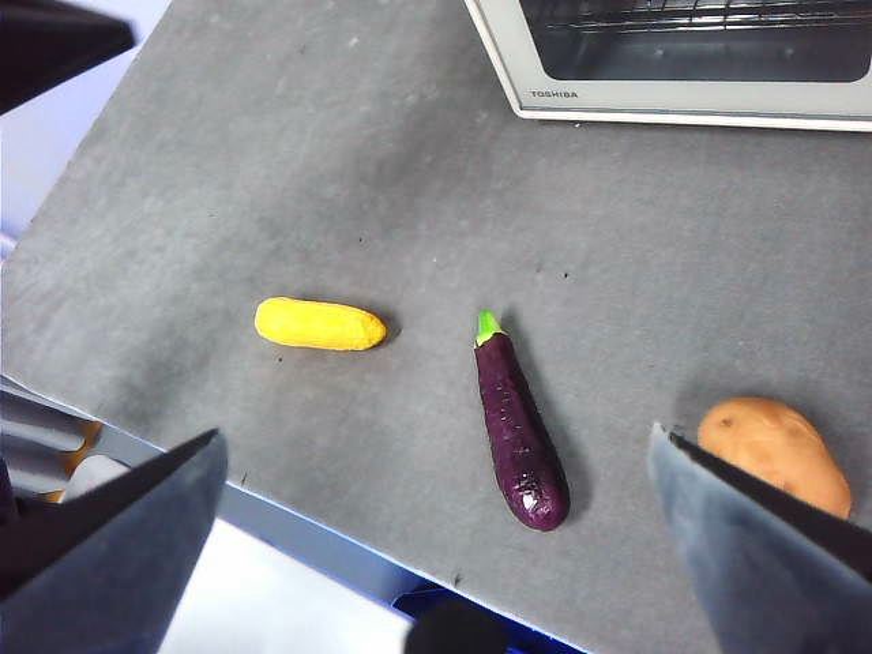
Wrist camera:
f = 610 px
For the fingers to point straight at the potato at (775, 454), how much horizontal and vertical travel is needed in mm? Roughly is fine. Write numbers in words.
Right by one hundred eighty-two millimetres, then down by one hundred seventeen millimetres.
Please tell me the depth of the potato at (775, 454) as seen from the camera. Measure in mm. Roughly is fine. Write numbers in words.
Three hundred forty millimetres.
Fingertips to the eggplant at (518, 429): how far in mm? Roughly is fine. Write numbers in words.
Three hundred millimetres.
